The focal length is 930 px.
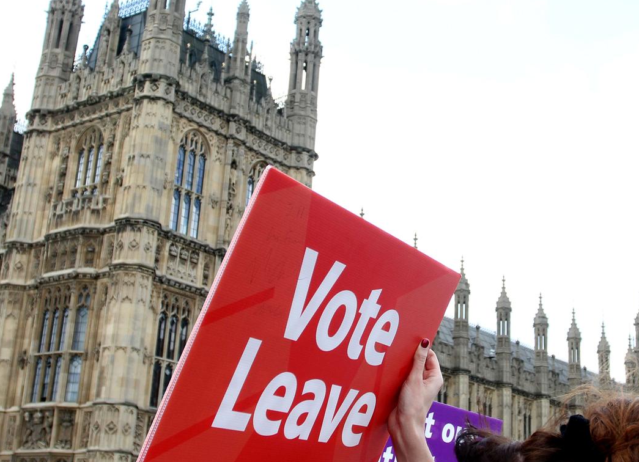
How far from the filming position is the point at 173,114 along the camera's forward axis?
28095mm

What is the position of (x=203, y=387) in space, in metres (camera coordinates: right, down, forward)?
(-0.45, 0.61, 3.67)

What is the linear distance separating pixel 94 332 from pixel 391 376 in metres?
23.2

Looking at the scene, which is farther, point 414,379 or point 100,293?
point 100,293

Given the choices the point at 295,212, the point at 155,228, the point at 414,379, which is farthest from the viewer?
the point at 155,228

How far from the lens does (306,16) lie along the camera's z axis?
33556mm

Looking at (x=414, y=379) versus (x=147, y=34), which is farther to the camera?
(x=147, y=34)

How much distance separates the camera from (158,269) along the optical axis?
27.1m

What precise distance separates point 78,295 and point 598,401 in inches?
1006

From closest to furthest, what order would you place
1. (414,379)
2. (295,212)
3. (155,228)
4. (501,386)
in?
1. (295,212)
2. (414,379)
3. (155,228)
4. (501,386)

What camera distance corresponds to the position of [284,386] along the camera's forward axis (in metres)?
4.09

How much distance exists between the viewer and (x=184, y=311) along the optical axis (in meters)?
27.8

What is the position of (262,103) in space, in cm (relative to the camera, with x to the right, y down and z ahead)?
(-196, -440, 3186)

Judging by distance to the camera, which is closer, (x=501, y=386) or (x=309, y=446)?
(x=309, y=446)

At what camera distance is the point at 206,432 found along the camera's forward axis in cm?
374

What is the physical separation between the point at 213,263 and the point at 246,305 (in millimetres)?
25254

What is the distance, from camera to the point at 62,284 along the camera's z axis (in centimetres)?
2809

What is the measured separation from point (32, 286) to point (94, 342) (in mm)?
3780

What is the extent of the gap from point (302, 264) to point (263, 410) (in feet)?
2.11

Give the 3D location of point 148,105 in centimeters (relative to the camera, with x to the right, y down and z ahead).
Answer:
(-509, -374, 2757)

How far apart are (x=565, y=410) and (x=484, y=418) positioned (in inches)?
123

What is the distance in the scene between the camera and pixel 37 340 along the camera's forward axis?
28348mm

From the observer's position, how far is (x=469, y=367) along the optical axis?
132 ft
